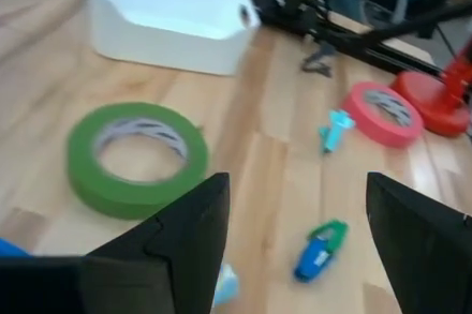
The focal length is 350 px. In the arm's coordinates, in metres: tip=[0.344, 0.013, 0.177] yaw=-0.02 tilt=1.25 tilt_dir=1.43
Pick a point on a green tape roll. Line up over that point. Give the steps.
Green tape roll: pixel (127, 198)
Where the gripper would land: below the image
Gap right in the image ≈ -0.071 m
Gap up in the image ≈ 0.099 m
Image right, in the arm's axes = (cos(yaw), sin(yaw)) = (cos(-0.02), sin(-0.02)) = (1.000, -0.020)
Image up, in the arm's axes = (-sin(yaw), cos(yaw)) = (0.020, 1.000)
Move = gap right × image right + gap up × image up = -0.071 × (1.000, -0.020) + 0.099 × (0.020, 1.000) = (-0.069, 0.100) m
Goal = tip + move = (0.344, 0.013) + (-0.069, 0.100) = (0.275, 0.113) m
Distance to move = √((-0.069)² + 0.100²) = 0.121 m
Already lined up (within 0.02 m)? 0.121 ≥ 0.02, so no
